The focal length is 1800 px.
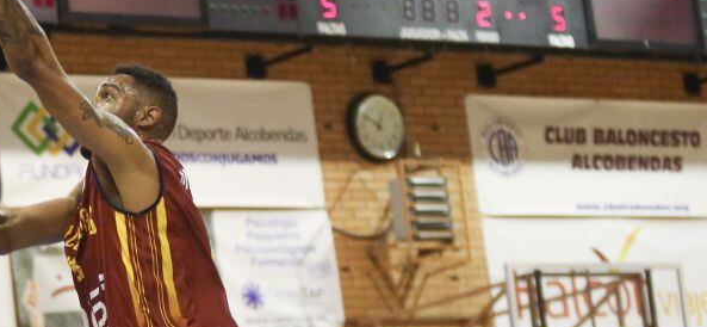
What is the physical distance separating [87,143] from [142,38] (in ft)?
29.3

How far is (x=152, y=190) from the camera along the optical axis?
226 inches

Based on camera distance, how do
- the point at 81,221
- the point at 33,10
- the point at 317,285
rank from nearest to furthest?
the point at 81,221 < the point at 33,10 < the point at 317,285

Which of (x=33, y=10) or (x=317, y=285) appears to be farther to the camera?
(x=317, y=285)

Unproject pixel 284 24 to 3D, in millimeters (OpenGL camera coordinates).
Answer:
(-513, 1031, -13337)

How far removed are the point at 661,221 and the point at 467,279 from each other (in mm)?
2166

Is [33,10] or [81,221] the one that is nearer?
[81,221]

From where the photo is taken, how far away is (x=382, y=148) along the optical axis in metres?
15.5

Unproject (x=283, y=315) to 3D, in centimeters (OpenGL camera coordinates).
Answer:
(-57, -122, -1446)

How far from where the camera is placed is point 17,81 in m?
13.7

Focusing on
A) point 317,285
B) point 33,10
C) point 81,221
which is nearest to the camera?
point 81,221

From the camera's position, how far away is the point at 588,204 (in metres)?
16.4

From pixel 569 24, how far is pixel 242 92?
2712mm

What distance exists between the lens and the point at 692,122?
56.6 ft

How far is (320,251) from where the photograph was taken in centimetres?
1485

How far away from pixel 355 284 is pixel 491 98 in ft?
7.60

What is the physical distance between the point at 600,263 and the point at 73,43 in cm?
507

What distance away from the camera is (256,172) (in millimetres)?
14638

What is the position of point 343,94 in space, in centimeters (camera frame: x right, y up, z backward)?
(-8, 59, -1554)

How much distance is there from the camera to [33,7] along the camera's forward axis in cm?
1230

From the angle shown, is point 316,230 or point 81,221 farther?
point 316,230

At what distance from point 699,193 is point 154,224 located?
11.9 m

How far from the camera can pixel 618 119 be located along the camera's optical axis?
16.8 metres
